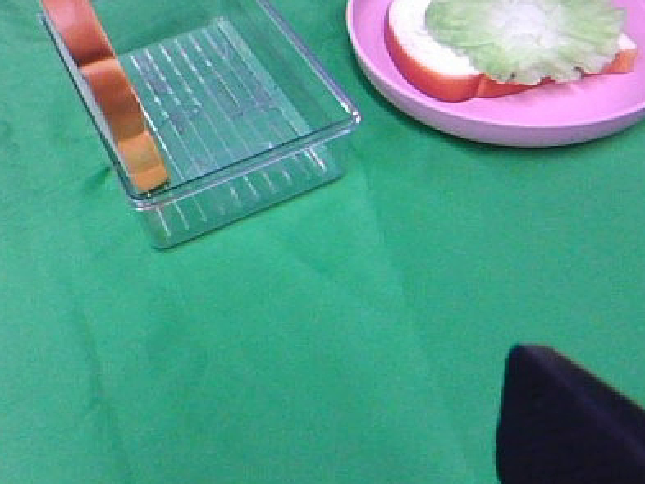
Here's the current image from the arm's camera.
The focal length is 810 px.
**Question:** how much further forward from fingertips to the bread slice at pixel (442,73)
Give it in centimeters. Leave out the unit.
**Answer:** 37.6

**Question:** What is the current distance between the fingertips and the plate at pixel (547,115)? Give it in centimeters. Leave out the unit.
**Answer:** 41.3

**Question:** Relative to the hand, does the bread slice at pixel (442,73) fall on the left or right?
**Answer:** right

